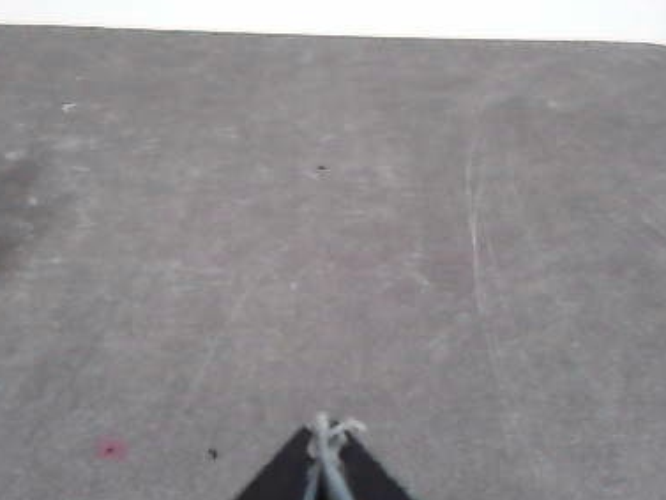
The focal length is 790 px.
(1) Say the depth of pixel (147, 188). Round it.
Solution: 46 centimetres
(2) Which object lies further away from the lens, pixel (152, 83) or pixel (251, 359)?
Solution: pixel (152, 83)
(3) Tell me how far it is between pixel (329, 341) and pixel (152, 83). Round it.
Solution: 34 centimetres
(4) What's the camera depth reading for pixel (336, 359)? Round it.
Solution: 33 centimetres
